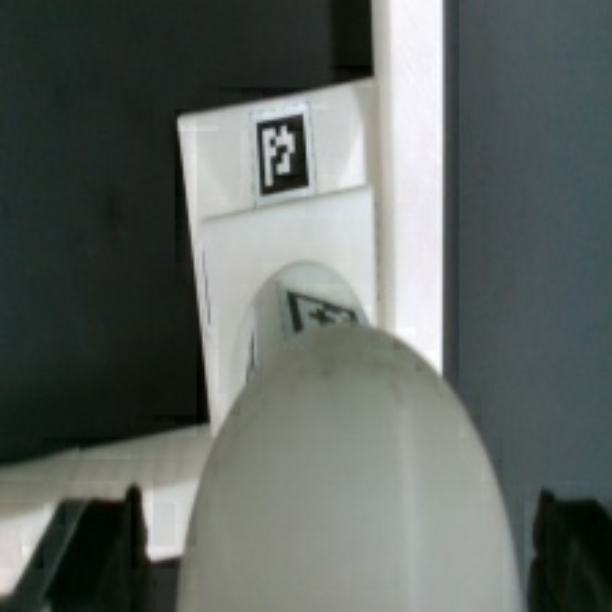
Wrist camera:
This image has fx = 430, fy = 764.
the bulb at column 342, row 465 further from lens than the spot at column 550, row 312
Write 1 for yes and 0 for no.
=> 0
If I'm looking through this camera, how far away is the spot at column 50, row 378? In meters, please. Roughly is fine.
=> About 0.21 m
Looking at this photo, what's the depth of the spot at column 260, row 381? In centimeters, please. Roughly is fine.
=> About 7 cm
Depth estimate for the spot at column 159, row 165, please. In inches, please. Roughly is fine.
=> About 8 in
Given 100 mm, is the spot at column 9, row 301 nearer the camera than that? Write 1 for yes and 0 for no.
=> 0
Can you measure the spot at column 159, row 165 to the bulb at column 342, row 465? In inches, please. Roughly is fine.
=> About 6 in
